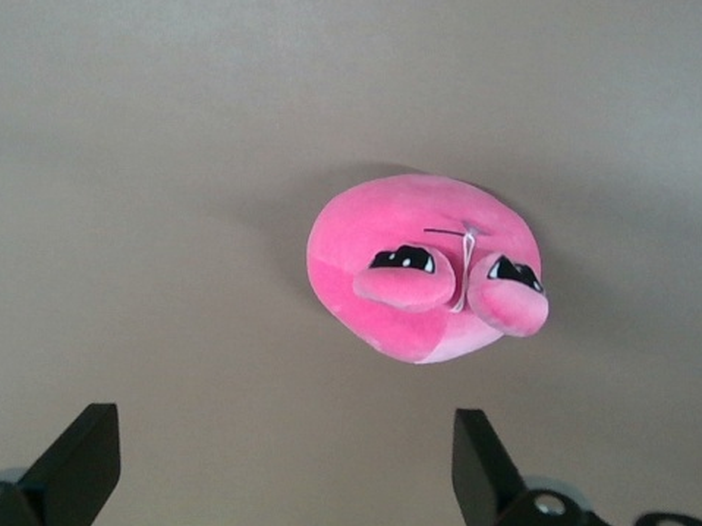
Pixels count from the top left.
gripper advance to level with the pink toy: 19.2 centimetres
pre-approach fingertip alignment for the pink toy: 7.3 centimetres right, 2.4 centimetres up
